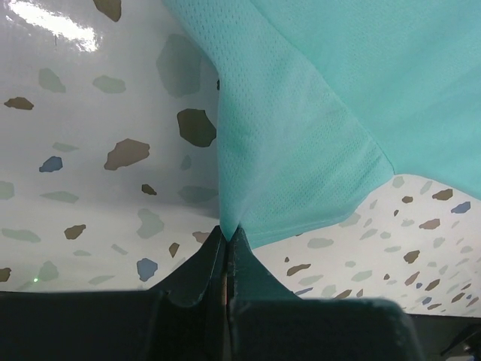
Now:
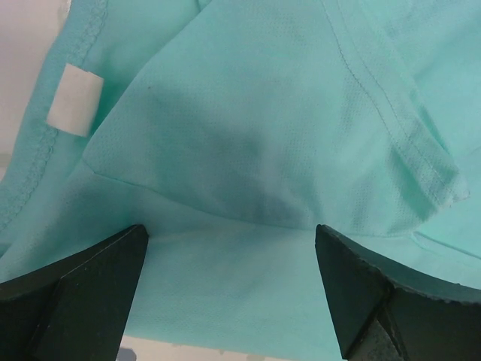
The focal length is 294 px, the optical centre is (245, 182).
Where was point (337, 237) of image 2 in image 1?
on the gripper
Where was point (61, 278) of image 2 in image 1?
on the gripper
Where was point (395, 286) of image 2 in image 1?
on the gripper
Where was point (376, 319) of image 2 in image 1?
on the gripper
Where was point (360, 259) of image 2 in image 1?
on the gripper
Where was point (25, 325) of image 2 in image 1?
on the gripper
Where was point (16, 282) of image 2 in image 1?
on the gripper
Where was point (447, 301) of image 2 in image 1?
on the gripper
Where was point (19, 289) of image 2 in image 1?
on the gripper
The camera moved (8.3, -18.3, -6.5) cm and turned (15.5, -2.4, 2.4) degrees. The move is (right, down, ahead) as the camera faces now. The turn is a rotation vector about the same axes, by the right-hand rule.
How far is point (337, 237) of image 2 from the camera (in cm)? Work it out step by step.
In image 1: it moves with the camera, so can't triangulate
Depth ~ 12.1 cm
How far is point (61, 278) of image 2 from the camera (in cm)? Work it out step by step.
In image 1: it moves with the camera, so can't triangulate
Depth ~ 8.1 cm
